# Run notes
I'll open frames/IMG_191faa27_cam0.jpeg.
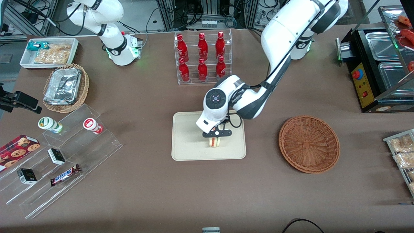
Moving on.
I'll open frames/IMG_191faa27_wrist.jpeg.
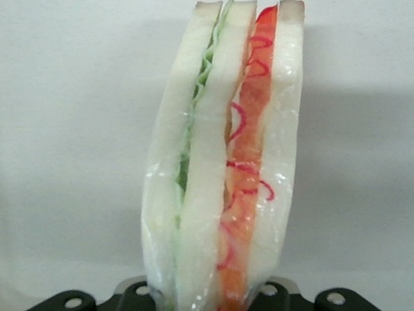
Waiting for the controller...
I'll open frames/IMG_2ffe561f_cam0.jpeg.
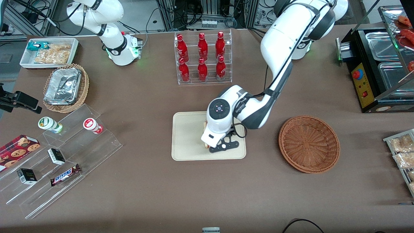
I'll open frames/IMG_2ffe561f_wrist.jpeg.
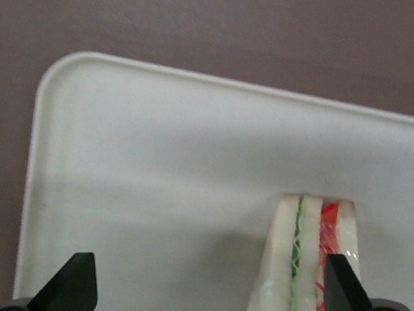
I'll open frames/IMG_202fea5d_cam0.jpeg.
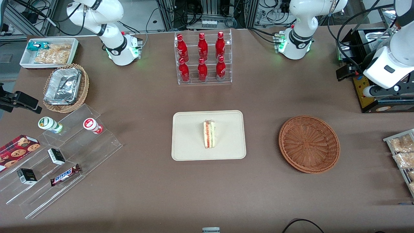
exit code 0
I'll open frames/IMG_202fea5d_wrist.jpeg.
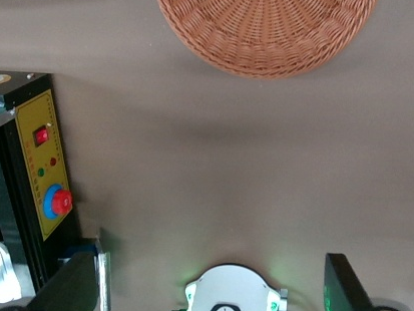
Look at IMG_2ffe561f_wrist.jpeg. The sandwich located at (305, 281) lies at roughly 7.6 in from the camera.
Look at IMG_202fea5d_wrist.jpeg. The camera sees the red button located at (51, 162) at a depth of 26.1 in.
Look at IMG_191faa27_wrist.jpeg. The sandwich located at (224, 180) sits 4.4 in from the camera.
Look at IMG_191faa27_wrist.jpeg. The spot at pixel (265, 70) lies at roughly 4.9 in from the camera.
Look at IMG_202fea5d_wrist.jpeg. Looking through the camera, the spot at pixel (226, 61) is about 20.8 in away.
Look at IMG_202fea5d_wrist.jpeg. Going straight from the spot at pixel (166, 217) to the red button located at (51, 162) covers 8.7 in.
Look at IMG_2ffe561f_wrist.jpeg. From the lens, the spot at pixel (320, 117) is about 9.2 in away.
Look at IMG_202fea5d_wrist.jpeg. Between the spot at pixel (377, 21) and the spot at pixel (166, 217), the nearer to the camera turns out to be the spot at pixel (377, 21).
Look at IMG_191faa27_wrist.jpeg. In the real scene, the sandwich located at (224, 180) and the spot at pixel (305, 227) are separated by 5.7 in, point to point.
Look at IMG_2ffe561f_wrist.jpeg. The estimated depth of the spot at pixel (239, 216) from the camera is 10.0 in.
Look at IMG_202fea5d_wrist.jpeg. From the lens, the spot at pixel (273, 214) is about 27.3 in away.
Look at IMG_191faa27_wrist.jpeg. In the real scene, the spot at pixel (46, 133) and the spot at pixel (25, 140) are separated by 0.5 in, point to point.
